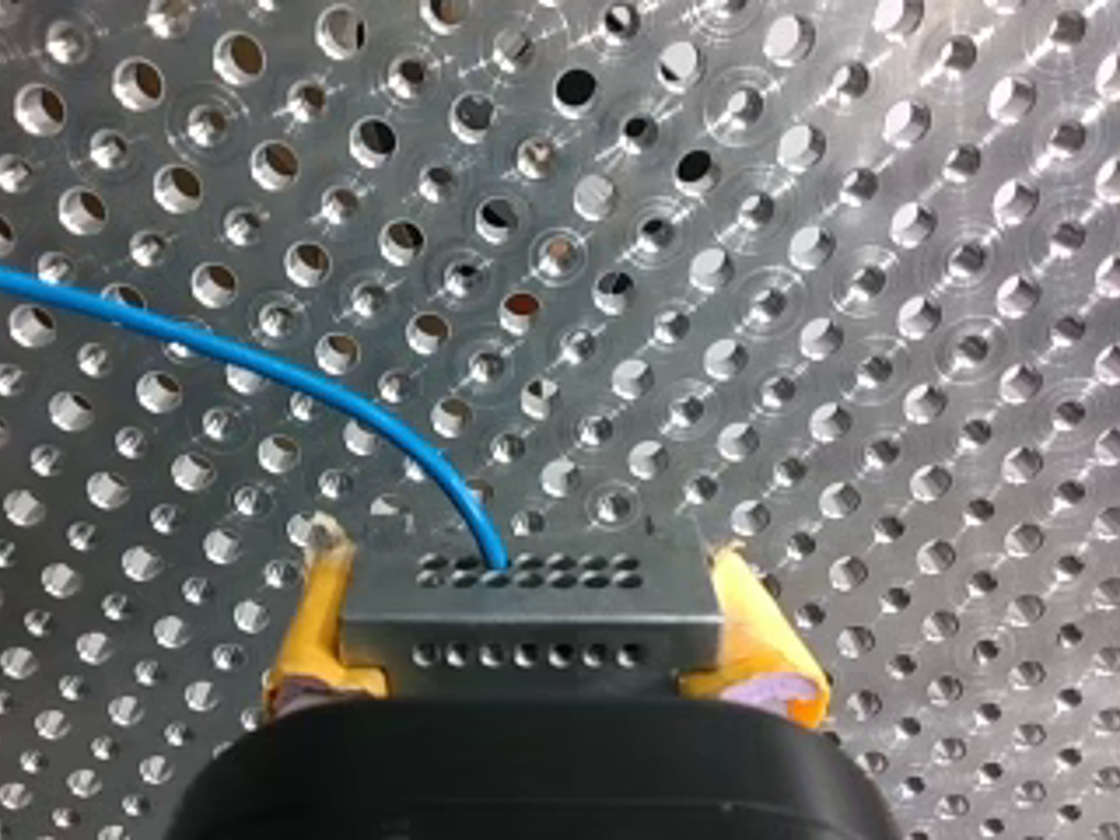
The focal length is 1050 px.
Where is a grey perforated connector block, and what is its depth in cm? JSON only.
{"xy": [593, 621], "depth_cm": 11.0}
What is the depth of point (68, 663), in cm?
26.1
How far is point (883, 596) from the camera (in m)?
0.252
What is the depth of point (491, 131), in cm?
20.4
